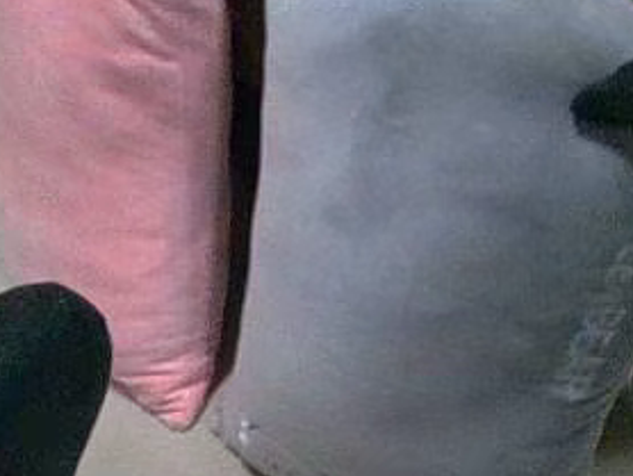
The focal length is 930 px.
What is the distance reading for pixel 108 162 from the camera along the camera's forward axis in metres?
0.62

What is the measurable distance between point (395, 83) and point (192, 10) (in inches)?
6.51

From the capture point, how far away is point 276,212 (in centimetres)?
53.2

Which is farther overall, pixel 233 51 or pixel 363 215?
pixel 233 51

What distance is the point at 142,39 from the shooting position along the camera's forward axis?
1.833 feet

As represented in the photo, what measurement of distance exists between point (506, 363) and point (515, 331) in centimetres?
2.2

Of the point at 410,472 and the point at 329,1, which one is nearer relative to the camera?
the point at 329,1

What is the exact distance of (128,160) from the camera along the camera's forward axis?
2.009 ft

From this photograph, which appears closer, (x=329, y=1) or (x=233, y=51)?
(x=329, y=1)

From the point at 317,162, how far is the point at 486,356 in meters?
0.13

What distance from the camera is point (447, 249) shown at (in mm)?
460

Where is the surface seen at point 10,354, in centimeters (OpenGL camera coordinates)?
(-2.6, -1.0, -7.7)

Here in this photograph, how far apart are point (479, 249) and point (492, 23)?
0.350 feet

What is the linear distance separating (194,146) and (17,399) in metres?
0.54

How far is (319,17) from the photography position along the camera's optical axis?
461 millimetres

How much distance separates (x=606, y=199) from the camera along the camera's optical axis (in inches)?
16.99

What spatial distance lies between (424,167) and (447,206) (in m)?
0.02

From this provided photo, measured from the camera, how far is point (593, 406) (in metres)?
0.51

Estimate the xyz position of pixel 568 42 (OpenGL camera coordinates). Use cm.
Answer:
(11.1, 8.6, -41.5)

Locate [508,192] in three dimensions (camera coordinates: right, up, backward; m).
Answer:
(0.090, 0.021, -0.439)

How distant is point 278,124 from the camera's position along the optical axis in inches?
20.08
